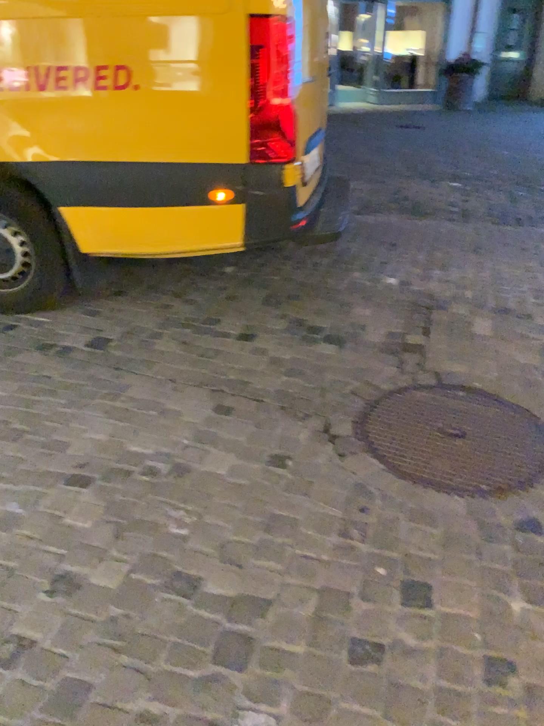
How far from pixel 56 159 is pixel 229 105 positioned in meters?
0.84

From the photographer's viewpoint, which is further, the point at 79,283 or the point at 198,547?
the point at 79,283

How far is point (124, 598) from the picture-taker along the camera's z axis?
5.12 ft

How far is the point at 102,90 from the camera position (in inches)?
102

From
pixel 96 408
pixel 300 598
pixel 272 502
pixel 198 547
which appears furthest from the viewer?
pixel 96 408

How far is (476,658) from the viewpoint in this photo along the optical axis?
4.62ft

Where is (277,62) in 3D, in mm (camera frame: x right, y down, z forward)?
(28, -1188, 2445)

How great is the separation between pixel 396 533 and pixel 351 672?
0.50 metres

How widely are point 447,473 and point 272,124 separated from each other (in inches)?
62.9

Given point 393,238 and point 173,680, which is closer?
point 173,680

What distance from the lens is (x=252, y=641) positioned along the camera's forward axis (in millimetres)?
1452

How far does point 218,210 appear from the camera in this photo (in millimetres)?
2785

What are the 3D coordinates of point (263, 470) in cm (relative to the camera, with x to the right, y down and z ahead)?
(-3, 40, 206)

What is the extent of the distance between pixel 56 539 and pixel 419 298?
7.76ft

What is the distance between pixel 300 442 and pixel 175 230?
4.10 feet

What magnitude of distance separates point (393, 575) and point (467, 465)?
62 cm

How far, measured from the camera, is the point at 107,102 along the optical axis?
103 inches

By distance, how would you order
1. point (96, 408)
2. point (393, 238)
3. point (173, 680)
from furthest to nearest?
point (393, 238), point (96, 408), point (173, 680)

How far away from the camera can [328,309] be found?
326cm

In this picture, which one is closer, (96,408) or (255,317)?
(96,408)

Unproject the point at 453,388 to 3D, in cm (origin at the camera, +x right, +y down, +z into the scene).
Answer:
(78, 14, 257)

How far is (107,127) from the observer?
267 cm

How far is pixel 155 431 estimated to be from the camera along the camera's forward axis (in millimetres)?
2279
